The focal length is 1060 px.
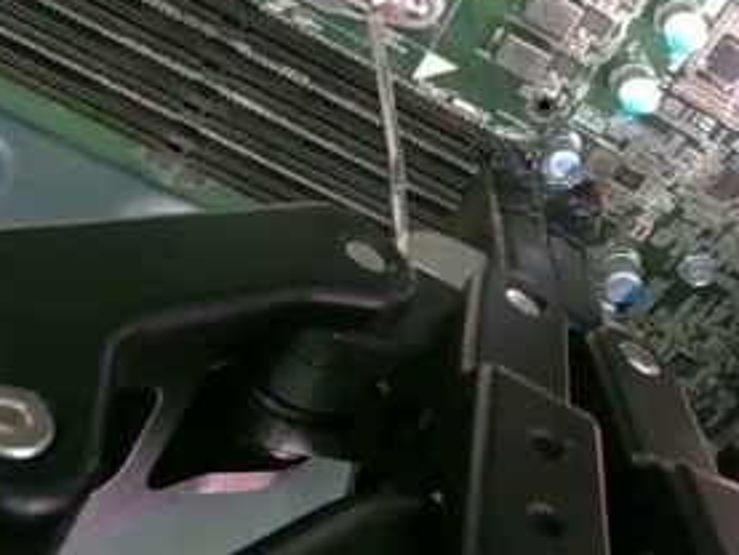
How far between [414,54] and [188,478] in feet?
0.41

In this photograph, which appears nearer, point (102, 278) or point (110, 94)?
point (102, 278)

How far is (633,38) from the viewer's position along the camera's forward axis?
202 mm

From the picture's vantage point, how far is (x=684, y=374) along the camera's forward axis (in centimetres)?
24.5

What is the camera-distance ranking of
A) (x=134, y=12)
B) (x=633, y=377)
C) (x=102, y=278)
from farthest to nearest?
(x=134, y=12)
(x=633, y=377)
(x=102, y=278)

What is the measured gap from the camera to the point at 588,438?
9.5 centimetres

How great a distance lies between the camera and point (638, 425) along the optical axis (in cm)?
10.7

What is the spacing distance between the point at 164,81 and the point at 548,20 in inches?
3.03

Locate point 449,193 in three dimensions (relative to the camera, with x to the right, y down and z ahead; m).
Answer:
(0.017, -0.017, 0.222)

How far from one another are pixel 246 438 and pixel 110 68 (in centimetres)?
12.7

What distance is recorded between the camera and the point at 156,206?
0.23 m

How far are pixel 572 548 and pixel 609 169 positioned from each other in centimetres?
14.7

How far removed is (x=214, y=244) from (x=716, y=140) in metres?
0.14

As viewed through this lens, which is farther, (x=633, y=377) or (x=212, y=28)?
(x=212, y=28)

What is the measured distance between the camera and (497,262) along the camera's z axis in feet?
0.43

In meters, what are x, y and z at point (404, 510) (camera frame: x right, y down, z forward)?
(0.003, 0.019, 0.086)

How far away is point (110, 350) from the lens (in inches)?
3.28

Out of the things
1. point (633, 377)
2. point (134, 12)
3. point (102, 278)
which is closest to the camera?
point (102, 278)

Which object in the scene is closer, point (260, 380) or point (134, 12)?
point (260, 380)

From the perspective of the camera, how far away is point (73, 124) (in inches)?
8.75

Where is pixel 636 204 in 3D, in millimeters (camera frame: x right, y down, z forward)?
(57, -16, 222)

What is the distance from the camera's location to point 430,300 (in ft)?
0.39

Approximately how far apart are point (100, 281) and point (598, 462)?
0.149ft
